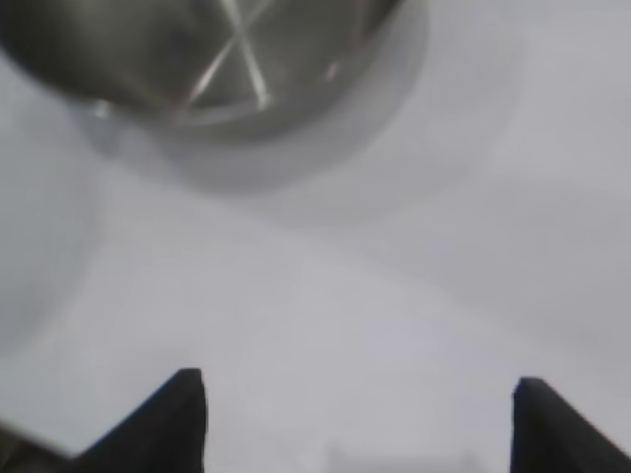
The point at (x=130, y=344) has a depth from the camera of 0.360 m.
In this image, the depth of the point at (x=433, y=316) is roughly 0.343 m.
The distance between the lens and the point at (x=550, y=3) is 0.396 m.
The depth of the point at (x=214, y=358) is 0.351 m.
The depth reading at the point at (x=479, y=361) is 0.332 m.
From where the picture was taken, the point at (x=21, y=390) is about 0.360 m away.
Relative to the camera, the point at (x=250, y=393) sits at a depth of 0.343 m.
